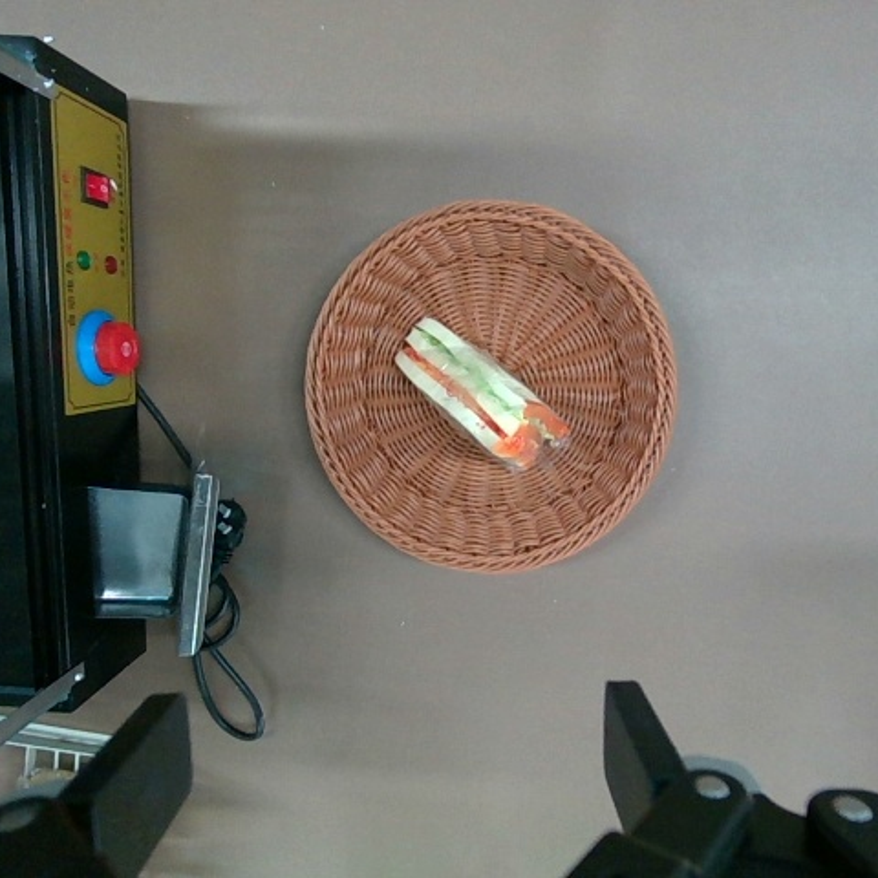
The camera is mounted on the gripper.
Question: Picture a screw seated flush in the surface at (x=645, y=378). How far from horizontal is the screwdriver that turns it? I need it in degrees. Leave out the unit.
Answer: 29

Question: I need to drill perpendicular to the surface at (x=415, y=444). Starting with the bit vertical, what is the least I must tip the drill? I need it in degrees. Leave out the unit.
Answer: 0

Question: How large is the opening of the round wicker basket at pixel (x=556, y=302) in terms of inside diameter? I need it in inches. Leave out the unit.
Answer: 10.8

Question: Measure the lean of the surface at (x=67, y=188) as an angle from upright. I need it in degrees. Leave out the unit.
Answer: 1

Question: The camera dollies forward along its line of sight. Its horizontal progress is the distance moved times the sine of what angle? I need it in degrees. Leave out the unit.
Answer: 10

